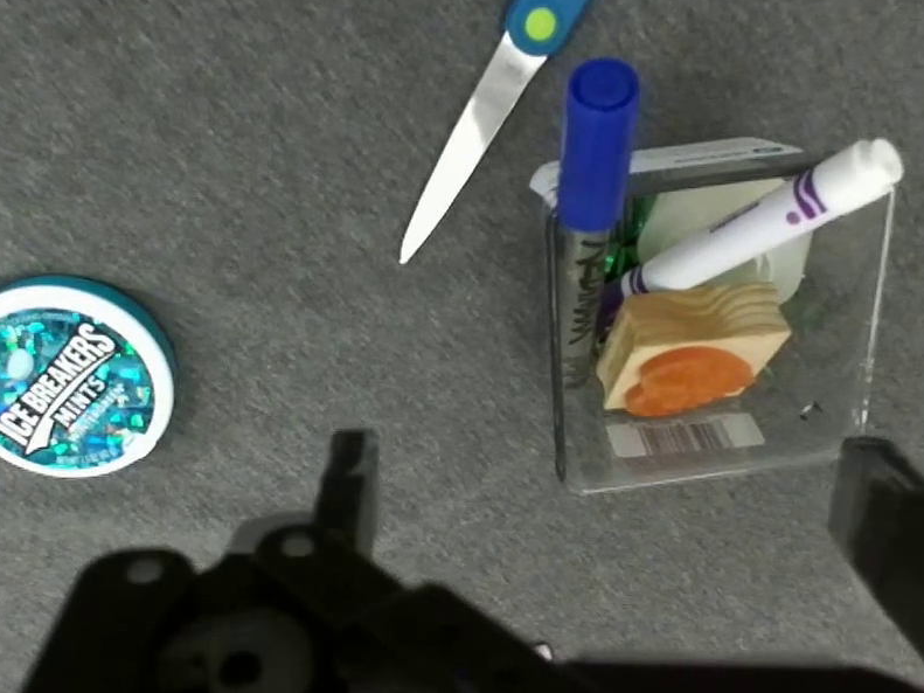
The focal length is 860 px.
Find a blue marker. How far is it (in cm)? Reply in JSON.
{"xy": [602, 104], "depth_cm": 18.1}
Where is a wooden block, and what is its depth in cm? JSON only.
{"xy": [695, 338], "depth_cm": 26.7}
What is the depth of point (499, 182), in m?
0.316
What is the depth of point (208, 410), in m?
0.346
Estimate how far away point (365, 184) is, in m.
0.311
